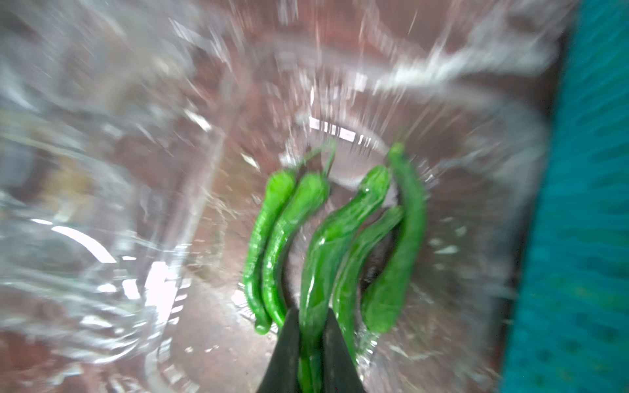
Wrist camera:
- does the gripper need to shift right to line up with the small green pepper seen at (344,296)
Reply YES or NO.
= YES
- What's the depth to the small green pepper seen at (344,296) (centimetres)? Number only.
= 12.7
